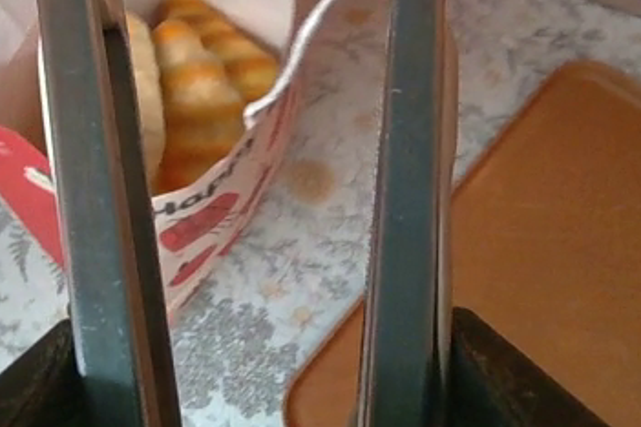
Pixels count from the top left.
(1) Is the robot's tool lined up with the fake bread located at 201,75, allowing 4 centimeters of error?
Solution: Nope
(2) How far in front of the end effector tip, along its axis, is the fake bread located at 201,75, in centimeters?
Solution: 31.6
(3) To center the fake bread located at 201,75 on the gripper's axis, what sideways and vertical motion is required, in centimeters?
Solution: 3.1 to the left / 10.2 down
